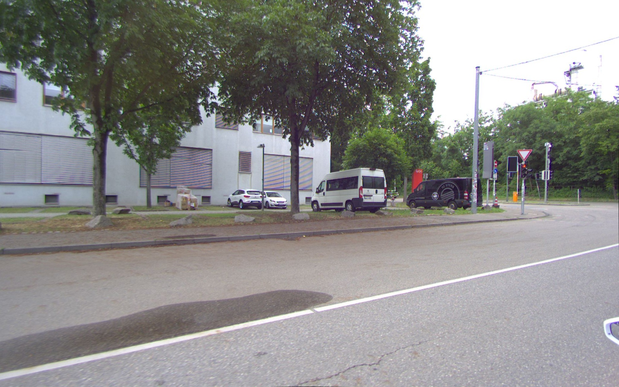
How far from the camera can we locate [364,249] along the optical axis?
8021 millimetres

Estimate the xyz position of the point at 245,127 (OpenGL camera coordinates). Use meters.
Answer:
(-6.38, 6.24, -30.31)

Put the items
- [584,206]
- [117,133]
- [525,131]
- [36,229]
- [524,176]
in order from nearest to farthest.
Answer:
1. [36,229]
2. [117,133]
3. [584,206]
4. [525,131]
5. [524,176]

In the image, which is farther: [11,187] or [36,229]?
[11,187]

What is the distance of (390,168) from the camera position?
70.5 feet

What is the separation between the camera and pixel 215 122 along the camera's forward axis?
28.9m

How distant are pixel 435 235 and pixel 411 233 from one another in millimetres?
884

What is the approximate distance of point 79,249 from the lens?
7127 mm

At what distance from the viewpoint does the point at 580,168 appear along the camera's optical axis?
38.0 metres

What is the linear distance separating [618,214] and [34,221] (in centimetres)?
2775

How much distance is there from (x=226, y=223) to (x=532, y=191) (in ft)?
150

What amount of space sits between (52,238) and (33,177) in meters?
19.6

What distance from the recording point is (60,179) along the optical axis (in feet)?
75.6

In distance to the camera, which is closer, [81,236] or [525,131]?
[81,236]

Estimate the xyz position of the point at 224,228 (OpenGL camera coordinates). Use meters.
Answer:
(-2.82, -1.03, -10.26)

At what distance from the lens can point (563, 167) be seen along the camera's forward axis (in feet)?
131

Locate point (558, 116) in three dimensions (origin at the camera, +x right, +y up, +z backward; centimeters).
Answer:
(3087, 951, -3978)

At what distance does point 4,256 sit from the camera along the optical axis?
6.25 metres

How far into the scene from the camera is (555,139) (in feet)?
130

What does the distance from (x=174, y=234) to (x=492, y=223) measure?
13094 mm

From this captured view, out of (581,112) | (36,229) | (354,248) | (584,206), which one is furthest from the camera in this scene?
(581,112)

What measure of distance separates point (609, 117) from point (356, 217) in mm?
35628

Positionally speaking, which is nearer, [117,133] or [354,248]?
[354,248]
